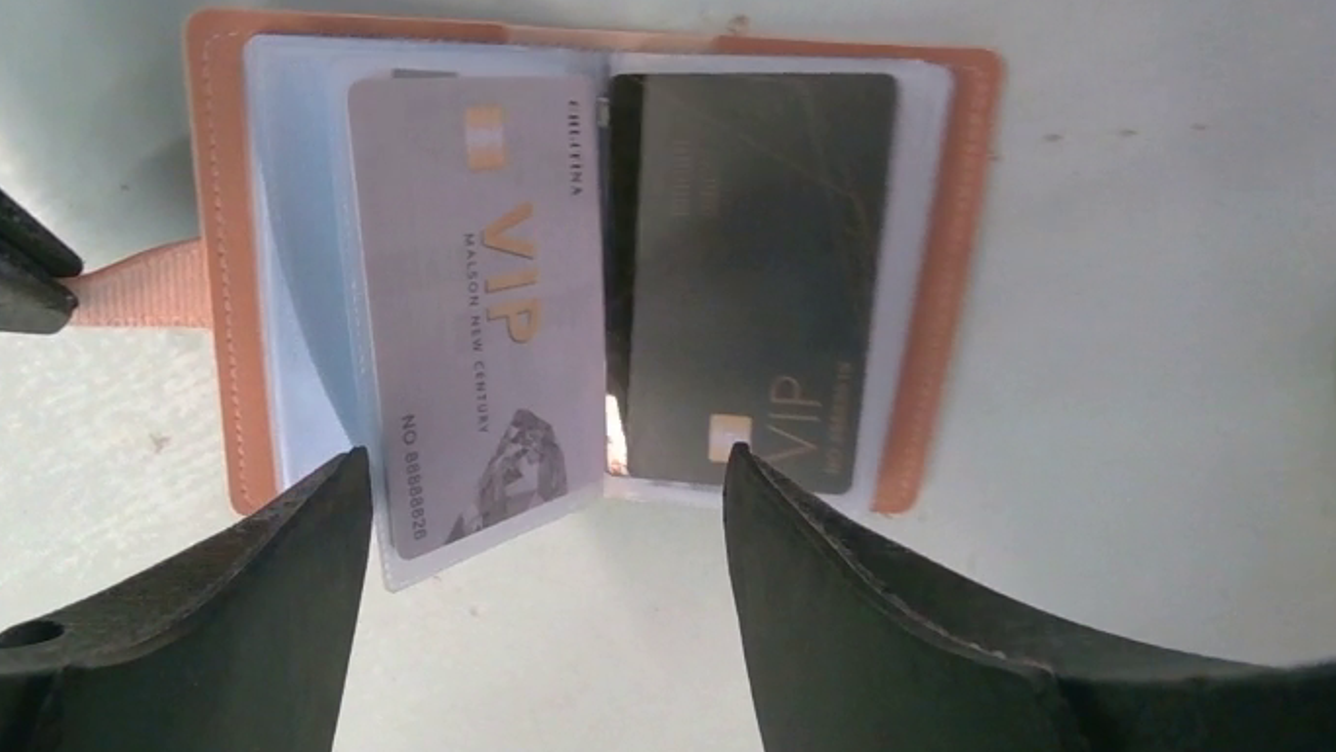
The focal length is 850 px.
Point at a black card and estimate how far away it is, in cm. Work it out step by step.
Pixel: (747, 172)
Opposite edges: (608, 273), (874, 285)
Span in pixels = sqrt((874 - 608)^2 + (285 - 273)^2) = 266 px
Real span: about 5.6 cm
Distance = focal length * real span / span in pixels = 850 * 5.6 / 266 = 17.9 cm
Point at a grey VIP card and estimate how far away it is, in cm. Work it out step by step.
Pixel: (477, 176)
Opposite edges: (471, 78), (491, 525)
Span in pixels = sqrt((491 - 471)^2 + (525 - 78)^2) = 447 px
Real span: about 8.3 cm
Distance = focal length * real span / span in pixels = 850 * 8.3 / 447 = 15.8 cm
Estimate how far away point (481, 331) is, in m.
0.155
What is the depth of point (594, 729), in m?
0.229
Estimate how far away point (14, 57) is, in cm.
17.3
